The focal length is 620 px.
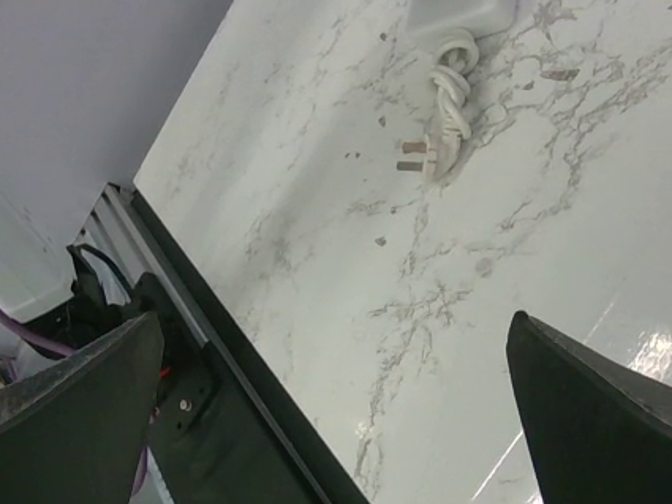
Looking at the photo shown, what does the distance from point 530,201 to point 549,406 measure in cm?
28.4

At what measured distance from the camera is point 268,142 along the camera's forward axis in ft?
1.97

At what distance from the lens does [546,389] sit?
12.2 cm

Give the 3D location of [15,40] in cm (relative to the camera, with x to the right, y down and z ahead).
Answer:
(-36.2, -23.9, 69.1)

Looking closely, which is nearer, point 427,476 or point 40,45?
point 427,476

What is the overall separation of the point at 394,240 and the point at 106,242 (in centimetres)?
46.3

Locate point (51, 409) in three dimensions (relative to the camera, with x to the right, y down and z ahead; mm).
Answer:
(-44, 24, 96)

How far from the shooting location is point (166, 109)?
82.4cm

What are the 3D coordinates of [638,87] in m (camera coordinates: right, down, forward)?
(0.177, -0.096, 0.358)

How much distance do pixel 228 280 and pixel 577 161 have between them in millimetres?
332

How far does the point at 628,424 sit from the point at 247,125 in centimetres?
58.4

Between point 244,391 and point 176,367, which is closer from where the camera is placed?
point 244,391

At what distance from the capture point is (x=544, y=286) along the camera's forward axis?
1.189 ft

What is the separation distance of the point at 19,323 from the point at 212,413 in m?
0.17

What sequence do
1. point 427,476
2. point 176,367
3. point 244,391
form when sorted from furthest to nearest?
point 176,367, point 244,391, point 427,476

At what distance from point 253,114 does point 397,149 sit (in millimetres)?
213

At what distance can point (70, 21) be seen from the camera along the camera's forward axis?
27.97 inches

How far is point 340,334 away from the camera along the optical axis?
1.517 feet

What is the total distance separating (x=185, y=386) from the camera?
0.56 m

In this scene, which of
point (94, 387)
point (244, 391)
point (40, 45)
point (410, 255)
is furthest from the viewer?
point (40, 45)

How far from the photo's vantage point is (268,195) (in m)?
0.58

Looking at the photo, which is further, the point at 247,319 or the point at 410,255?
the point at 247,319

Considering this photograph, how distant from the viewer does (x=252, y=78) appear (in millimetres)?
656
